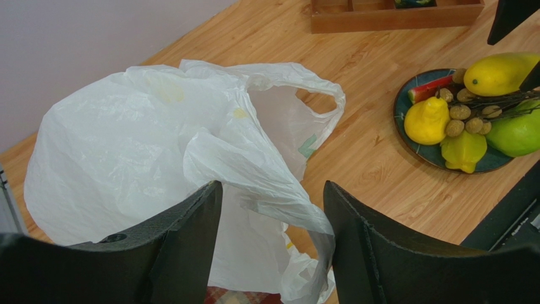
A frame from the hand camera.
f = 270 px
Operator: How far is the watermelon slice laterally from where the fingertips are? Round it.
Robot: 25cm to the right
Operator: The watermelon slice: still ahead of the fingertips after they advance 60cm in the direction they face? Return a boolean.
Robot: false
Operator: Would a move to the left bring the gripper in line with the yellow fruit located at (495, 75)? Return a boolean.
Robot: false
Operator: is the green pear left of the jaws
Return a boolean.
Robot: false
Operator: Question for the scene: gripper goes 44cm ahead in its facing direction — is the yellow fruit located at (495, 75) still beyond it? Return a boolean.
Robot: false
